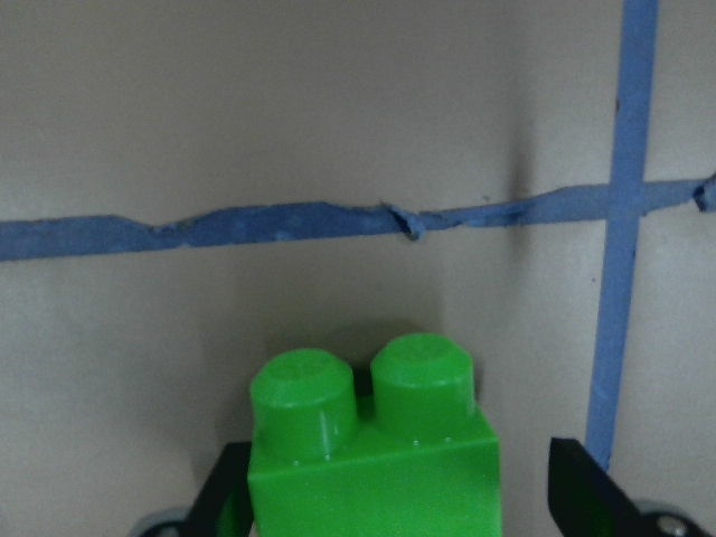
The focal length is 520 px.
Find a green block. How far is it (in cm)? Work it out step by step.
Pixel: (398, 461)
Opposite edges: (254, 435), (495, 435)
Apparent span = 495 - 254 = 241 px
Real span ~ 6.1 cm
Distance from the camera = focal length * real span / apparent span = 520 * 6.1 / 241 = 13.2 cm
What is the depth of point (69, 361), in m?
0.144
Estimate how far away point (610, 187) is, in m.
0.147
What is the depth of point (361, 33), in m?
0.128
